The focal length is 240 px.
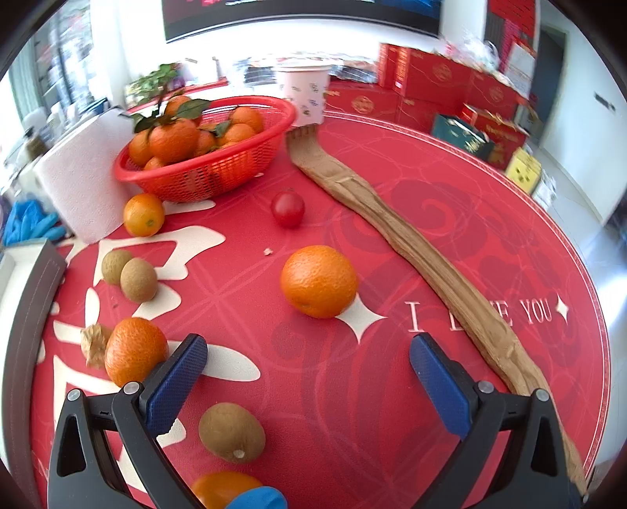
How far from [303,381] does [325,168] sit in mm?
161

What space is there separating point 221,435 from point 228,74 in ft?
5.561

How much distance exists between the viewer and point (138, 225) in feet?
0.458

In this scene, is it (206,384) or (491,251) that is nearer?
(206,384)

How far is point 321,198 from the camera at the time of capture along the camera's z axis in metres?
0.177

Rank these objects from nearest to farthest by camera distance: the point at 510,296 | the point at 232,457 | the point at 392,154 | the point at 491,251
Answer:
1. the point at 232,457
2. the point at 510,296
3. the point at 491,251
4. the point at 392,154

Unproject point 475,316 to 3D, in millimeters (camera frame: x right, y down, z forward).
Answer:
(95, 28, 110)

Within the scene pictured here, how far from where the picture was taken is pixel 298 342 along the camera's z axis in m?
0.115

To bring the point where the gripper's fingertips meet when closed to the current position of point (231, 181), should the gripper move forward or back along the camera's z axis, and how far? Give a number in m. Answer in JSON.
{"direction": "forward", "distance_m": 0.034}

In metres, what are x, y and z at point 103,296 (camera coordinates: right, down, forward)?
(-0.148, 0.021, 0.127)

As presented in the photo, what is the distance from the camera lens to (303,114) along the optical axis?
24.7 cm

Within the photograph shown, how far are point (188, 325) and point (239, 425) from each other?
0.216ft

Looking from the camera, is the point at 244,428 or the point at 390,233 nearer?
the point at 244,428

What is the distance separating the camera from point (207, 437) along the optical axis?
70mm

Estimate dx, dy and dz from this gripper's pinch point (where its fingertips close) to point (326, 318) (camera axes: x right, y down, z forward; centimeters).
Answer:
(1.0, -0.8, -0.9)

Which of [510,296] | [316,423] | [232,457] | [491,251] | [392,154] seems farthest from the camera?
[392,154]

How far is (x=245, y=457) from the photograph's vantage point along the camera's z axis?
7.0cm

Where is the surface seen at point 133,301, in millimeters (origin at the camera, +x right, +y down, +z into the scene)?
(-105, 20, 117)

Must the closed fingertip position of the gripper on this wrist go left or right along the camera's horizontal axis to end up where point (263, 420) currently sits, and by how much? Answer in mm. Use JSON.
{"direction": "left", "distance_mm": 20}

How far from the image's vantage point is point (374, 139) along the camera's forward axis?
0.245 m

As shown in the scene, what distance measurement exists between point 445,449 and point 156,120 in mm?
303

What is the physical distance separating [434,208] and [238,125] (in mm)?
183

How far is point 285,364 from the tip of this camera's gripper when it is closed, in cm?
2.7

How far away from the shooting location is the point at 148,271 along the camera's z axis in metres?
0.117

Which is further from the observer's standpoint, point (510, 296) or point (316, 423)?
point (510, 296)

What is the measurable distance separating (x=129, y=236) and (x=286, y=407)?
0.179 meters

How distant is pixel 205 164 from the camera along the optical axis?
0.129 metres
